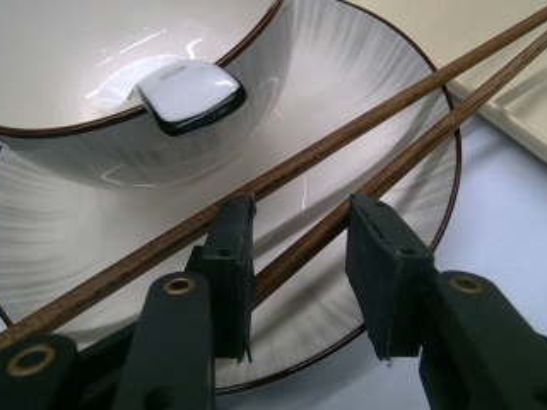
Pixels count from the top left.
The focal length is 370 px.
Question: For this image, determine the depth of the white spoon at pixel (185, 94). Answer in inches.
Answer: Close to 2.8 in.

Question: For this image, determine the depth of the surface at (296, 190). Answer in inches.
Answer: Close to 6.0 in.

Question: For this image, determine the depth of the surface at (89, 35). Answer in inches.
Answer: Close to 6.0 in.

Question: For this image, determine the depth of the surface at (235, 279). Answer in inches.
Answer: Close to 2.8 in.

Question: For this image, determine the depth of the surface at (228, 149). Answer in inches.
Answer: Close to 4.3 in.

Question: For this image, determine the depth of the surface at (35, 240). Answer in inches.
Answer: Close to 5.7 in.

